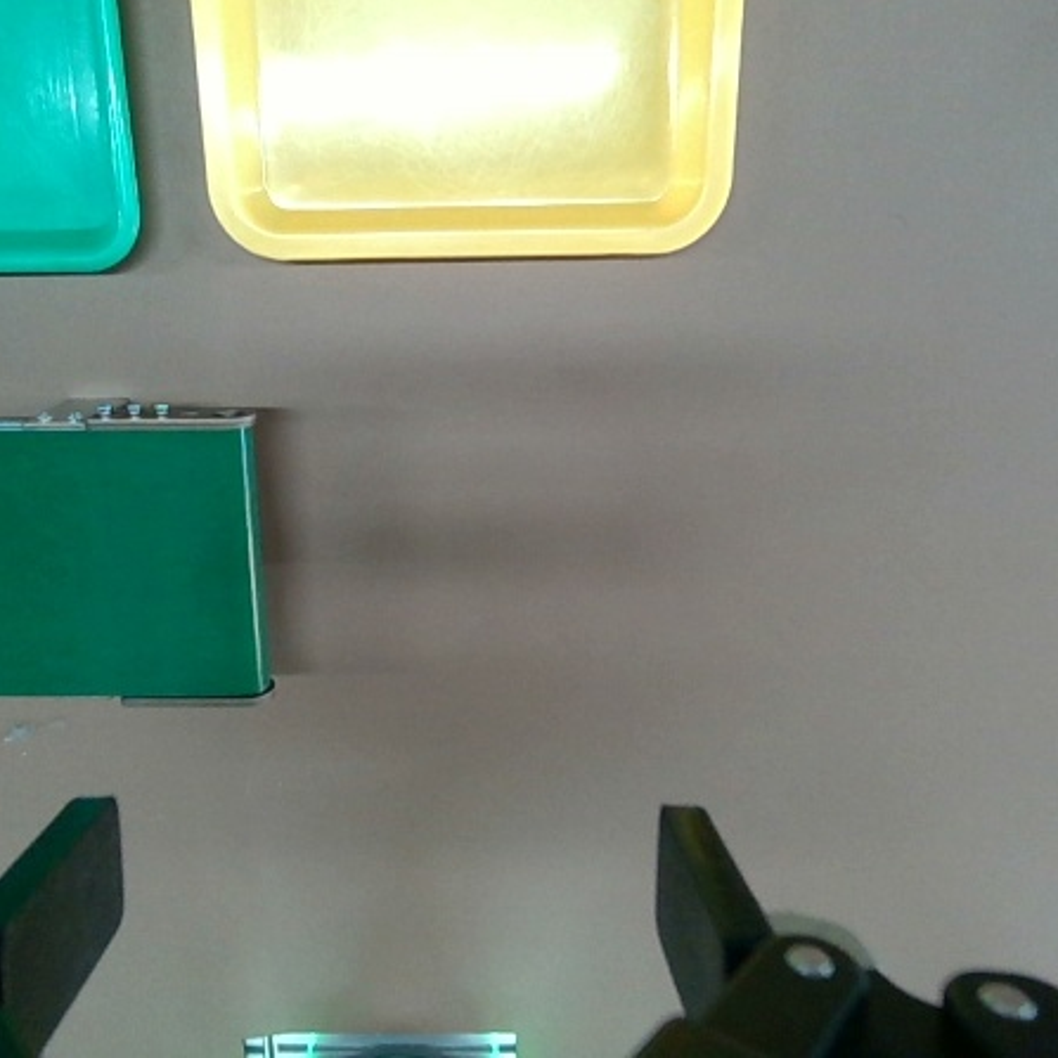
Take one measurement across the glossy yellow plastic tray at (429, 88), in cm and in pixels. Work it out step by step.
Actual span ≈ 26.4 cm
Edges: (202, 91), (734, 91)
Apparent span = 734 - 202 = 532 px
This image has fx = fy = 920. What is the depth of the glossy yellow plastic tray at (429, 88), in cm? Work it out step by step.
Depth = focal length * actual span / apparent span = 920 * 26.4 / 532 = 45.7 cm
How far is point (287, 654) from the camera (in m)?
0.570
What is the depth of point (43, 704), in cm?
58.1
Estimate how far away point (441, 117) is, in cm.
47.7
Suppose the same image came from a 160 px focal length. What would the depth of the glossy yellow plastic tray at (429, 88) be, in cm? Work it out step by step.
Depth = focal length * actual span / apparent span = 160 * 26.4 / 532 = 7.9 cm
